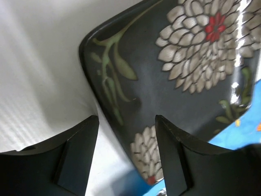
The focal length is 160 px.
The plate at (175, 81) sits 6.6cm from the gripper's fingertips.
